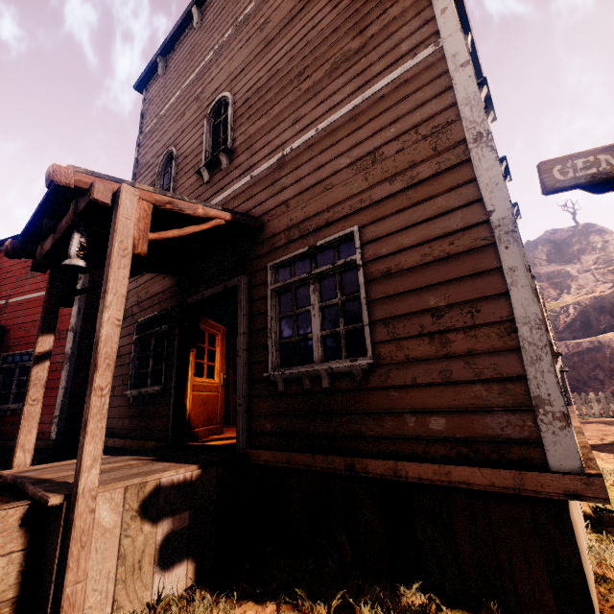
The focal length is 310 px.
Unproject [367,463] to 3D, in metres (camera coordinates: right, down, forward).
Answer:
(0.54, 1.38, 2.71)

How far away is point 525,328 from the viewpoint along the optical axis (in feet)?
7.35

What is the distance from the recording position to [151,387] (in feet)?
18.5

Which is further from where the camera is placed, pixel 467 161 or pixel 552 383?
pixel 467 161

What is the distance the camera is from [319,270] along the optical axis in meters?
3.57

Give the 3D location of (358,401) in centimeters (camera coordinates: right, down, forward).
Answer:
(50, 92, 299)

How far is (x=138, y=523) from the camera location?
2584 millimetres

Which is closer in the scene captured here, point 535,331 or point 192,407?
point 535,331

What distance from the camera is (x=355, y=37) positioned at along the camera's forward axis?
4016 mm

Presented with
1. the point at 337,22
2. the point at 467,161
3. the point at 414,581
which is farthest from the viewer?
the point at 337,22

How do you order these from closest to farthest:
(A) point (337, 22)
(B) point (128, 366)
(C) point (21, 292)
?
(A) point (337, 22) < (B) point (128, 366) < (C) point (21, 292)

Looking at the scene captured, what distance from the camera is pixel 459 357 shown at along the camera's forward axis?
251cm

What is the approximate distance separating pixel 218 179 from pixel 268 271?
2.53m

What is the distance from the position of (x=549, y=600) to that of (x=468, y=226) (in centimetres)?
268

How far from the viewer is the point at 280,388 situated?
3.61m

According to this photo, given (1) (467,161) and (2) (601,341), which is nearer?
(1) (467,161)

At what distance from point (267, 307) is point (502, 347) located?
8.78 feet

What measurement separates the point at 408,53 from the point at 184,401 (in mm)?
5561

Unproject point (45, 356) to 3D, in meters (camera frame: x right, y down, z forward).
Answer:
(-3.38, 0.64, 3.97)

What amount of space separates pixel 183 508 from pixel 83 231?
9.40 feet

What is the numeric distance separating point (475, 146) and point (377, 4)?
8.90 ft

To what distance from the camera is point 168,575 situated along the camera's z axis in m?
2.67

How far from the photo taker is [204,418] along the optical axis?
18.2ft
